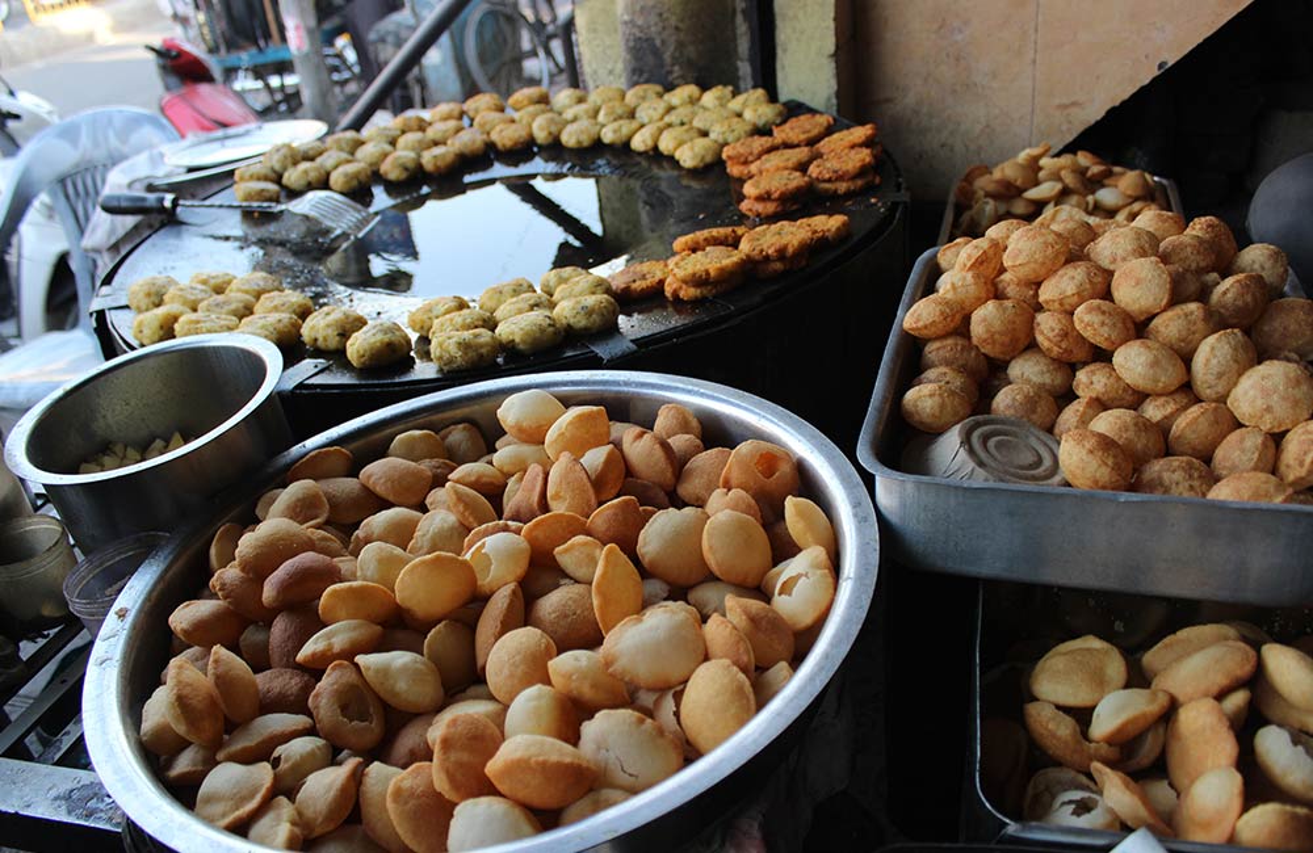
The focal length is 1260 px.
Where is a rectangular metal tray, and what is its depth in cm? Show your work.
Pixel: (952, 206)
Edge pixels: (942, 219), (1178, 193)
Size in pixels = sqrt((1178 - 942)^2 + (219 - 193)^2) = 237 px
Actual size: about 25.2 cm
Depth = focal length * actual size / size in pixels = 1260 * 25.2 / 237 = 134.0 cm
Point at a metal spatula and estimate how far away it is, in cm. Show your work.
Pixel: (302, 205)
Edge pixels: (100, 200), (373, 215)
Size in pixels = sqrt((373 - 100)^2 + (215 - 200)^2) = 273 px
Actual size: about 31.2 cm
Depth = focal length * actual size / size in pixels = 1260 * 31.2 / 273 = 144.0 cm
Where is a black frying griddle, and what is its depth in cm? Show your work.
Pixel: (491, 248)
Edge pixels: (104, 288), (892, 215)
Size in pixels = sqrt((892 - 104)^2 + (288 - 215)^2) = 791 px
Actual size: about 87.3 cm
Depth = focal length * actual size / size in pixels = 1260 * 87.3 / 791 = 139.1 cm
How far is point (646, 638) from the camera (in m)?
0.782
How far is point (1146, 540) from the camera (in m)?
0.827
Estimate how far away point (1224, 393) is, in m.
0.900
